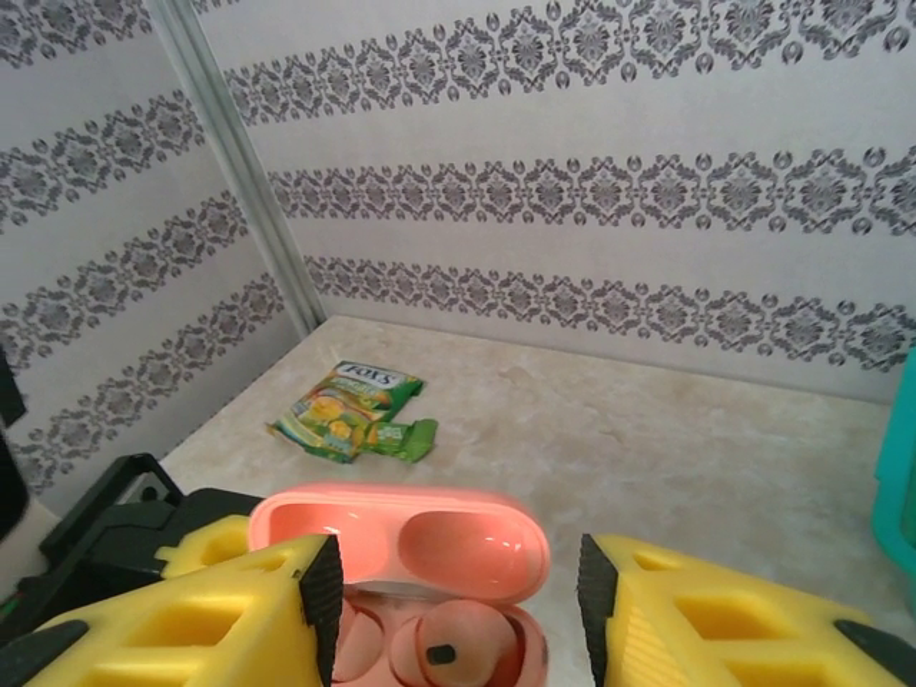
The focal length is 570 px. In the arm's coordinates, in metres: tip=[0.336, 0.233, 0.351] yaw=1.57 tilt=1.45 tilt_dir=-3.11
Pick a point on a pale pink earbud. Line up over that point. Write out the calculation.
Pale pink earbud: at (463, 644)
Spot straight below the gripper: (485, 623)
Gap right in the image ≈ -0.005 m
Gap up in the image ≈ -0.003 m
Image right, in the arm's axes = (cos(yaw), sin(yaw)) = (cos(1.57), sin(1.57)) = (0.001, 1.000)
Image up, in the arm's axes = (-sin(yaw), cos(yaw)) = (-1.000, 0.001)
Move = gap right · image right + gap up · image up = -0.005 · (0.001, 1.000) + (-0.003) · (-1.000, 0.001) = (0.003, -0.005) m
New position = tip + move = (0.336, 0.233) + (0.003, -0.005) = (0.339, 0.228) m
Distance to move = √(0.003² + (-0.005)²) = 0.006 m
Lined up to begin with (within 0.02 m)? 0.006 < 0.02, so yes
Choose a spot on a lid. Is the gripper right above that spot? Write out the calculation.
Lid: at (455, 543)
Spot straight below the gripper: (485, 623)
Gap right in the image ≈ -0.004 m
Gap up in the image ≈ 0.012 m
Image right, in the arm's axes = (cos(yaw), sin(yaw)) = (cos(1.57), sin(1.57)) = (0.001, 1.000)
Image up, in the arm's axes = (-sin(yaw), cos(yaw)) = (-1.000, 0.001)
Move = gap right · image right + gap up · image up = -0.004 · (0.001, 1.000) + 0.012 · (-1.000, 0.001) = (-0.012, -0.004) m
New position = tip + move = (0.336, 0.233) + (-0.012, -0.004) = (0.324, 0.229) m
Distance to move = √((-0.012)² + (-0.004)²) = 0.013 m
Lined up (within 0.02 m)? 0.013 < 0.02, so yes
